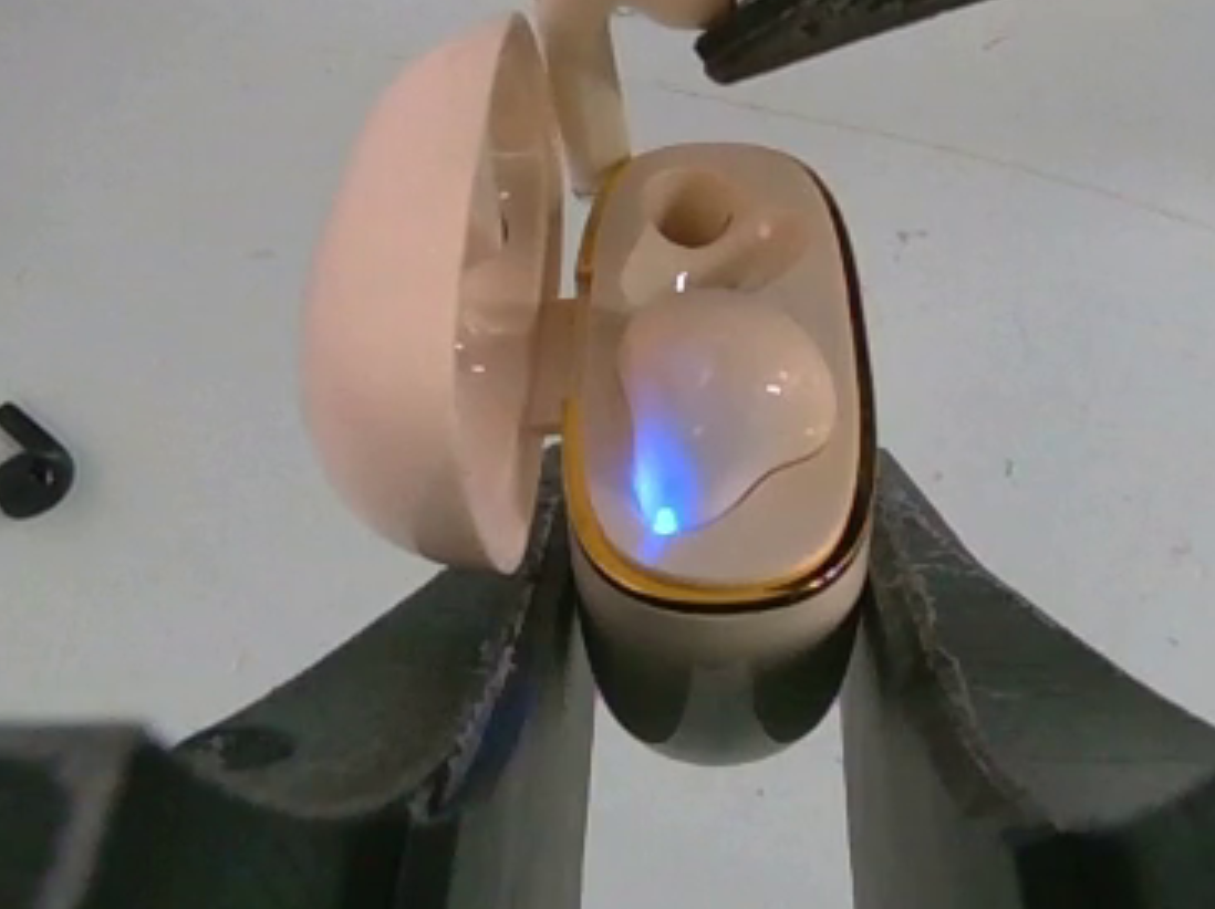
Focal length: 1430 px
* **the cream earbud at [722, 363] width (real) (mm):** 15
